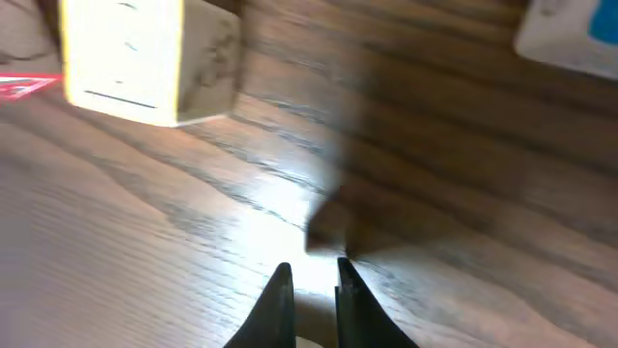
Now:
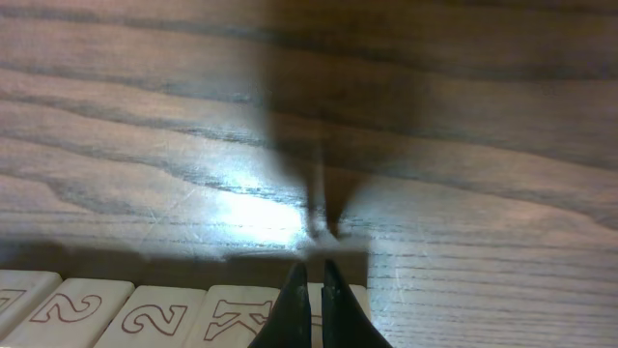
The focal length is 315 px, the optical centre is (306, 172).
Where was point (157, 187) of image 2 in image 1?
[506, 313]
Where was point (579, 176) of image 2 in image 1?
out of view
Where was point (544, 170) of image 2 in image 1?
out of view
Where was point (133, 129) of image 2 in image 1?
[521, 255]
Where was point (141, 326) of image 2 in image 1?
out of view
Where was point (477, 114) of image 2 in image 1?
out of view
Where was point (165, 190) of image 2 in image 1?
[512, 319]
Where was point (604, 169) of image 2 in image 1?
out of view
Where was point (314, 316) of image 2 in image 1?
on the gripper
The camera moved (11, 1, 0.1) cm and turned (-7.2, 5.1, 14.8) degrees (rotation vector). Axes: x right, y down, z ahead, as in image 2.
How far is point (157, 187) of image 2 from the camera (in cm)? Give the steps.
In image 1: (506, 313)
Lens distortion: small
With the camera's turn undone = (506, 313) rotated by (7.2, -5.1, -14.8) degrees = (484, 216)
Shift in x = 484 - 157 = 327 px
Pixels from centre = 484 - 306 = 178 px
Depth = (focal length × move right - pixels from centre × move ahead) / shift = (315 × 11 - 178 × 0.1) / 327 = (3465 - 17.8) / 327 = 3447.2 / 327 = 10.5 cm
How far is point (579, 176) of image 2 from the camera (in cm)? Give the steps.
In image 1: out of view, so can't triangulate
Depth ≈ 9.2 cm
